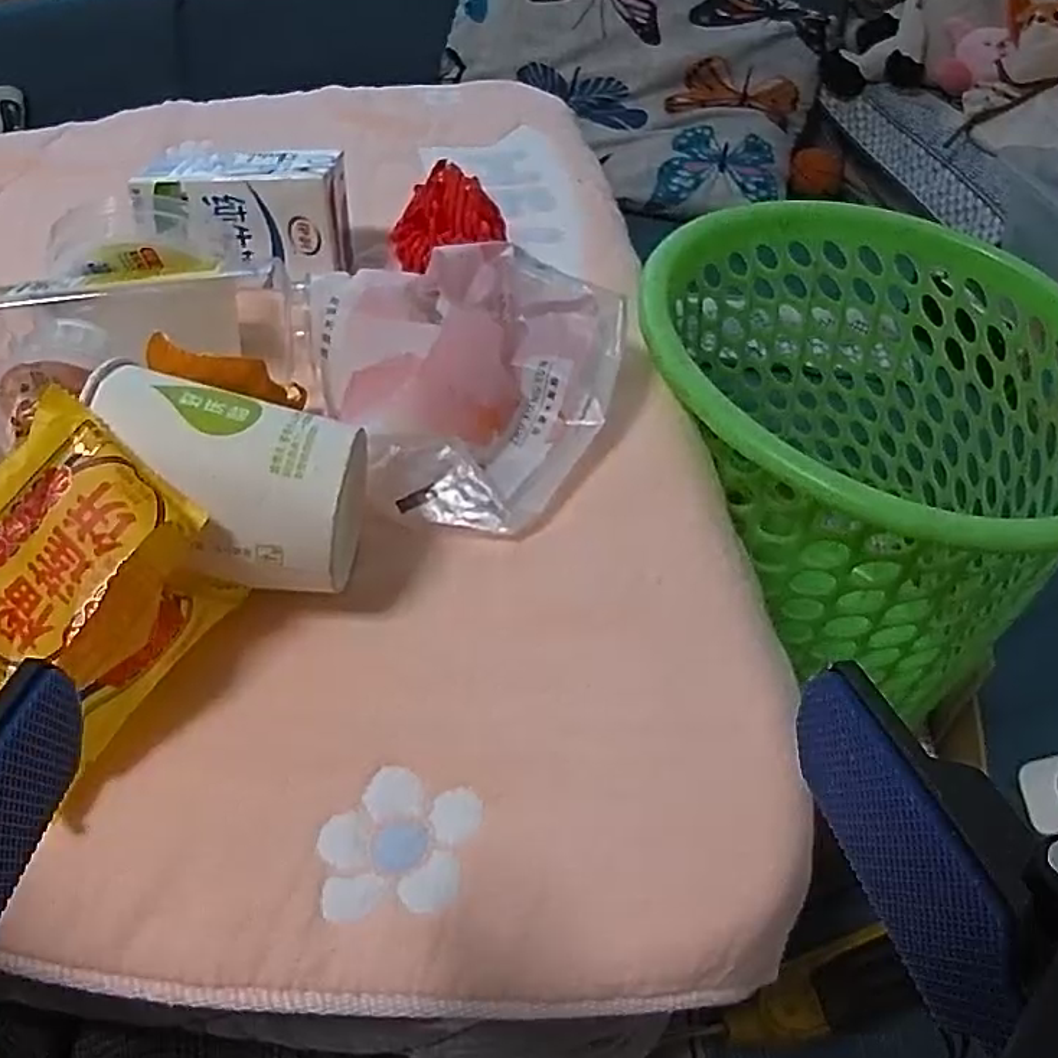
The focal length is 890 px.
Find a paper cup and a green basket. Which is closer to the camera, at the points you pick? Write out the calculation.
Paper cup: at (274, 480), depth ≈ 25.0 cm
Green basket: at (923, 421), depth ≈ 50.3 cm
Comparison: 25.0 < 50.3
Answer: paper cup
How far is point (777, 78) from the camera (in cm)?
126.2
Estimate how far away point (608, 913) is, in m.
0.19
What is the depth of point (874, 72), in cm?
119.7
